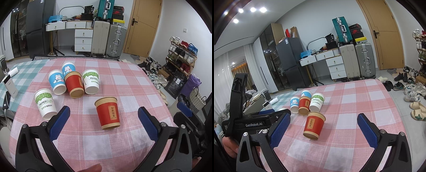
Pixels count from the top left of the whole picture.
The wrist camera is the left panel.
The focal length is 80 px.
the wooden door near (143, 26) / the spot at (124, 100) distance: 2456 mm
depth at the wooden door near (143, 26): 1707 mm
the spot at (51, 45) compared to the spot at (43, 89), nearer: The spot at (43, 89)
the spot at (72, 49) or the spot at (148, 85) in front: The spot at (148, 85)
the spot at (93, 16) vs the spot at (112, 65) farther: The spot at (93, 16)
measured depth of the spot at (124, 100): 333 mm
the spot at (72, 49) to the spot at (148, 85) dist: 1906 mm
